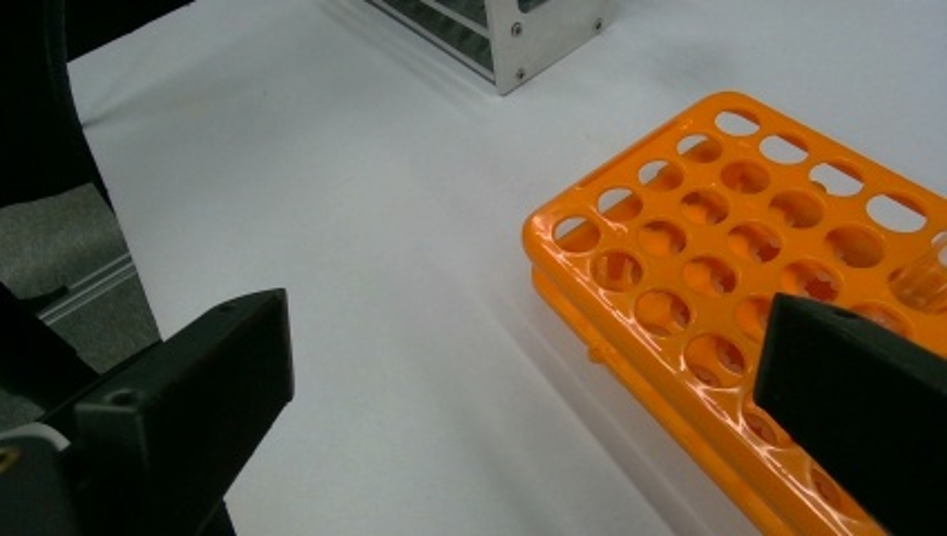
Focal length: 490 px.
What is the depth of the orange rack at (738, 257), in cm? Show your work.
Real span ≈ 12.7 cm
Edges: (660, 422), (906, 179)
Apparent span = √((906 − 660)² + (422 − 179)²) = 346 px
Distance = focal length × real span ÷ apparent span = 490 × 12.7 ÷ 346 = 18.0 cm
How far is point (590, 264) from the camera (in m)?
0.18
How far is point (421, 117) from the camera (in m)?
0.32
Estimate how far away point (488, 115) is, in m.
0.31
